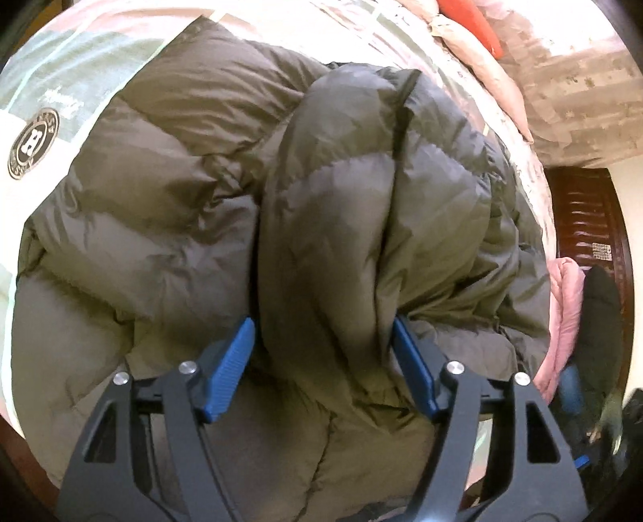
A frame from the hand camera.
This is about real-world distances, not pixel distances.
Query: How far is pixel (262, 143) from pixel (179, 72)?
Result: About 0.088 meters.
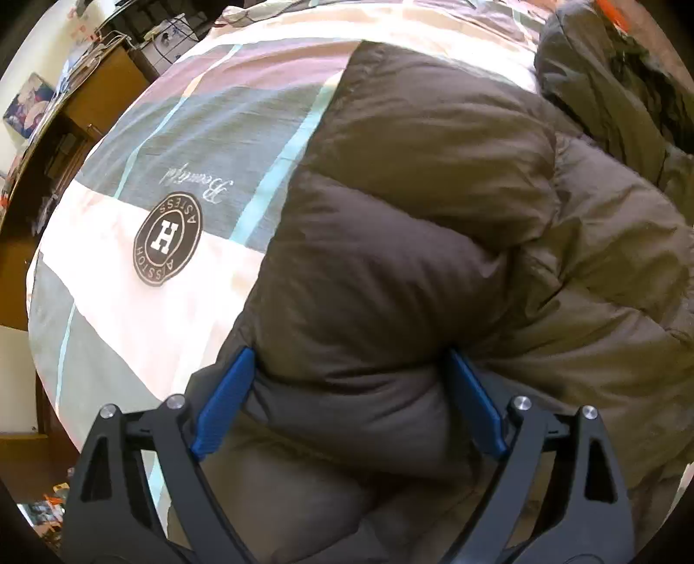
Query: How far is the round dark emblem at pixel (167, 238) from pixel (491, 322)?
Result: About 0.247 meters.
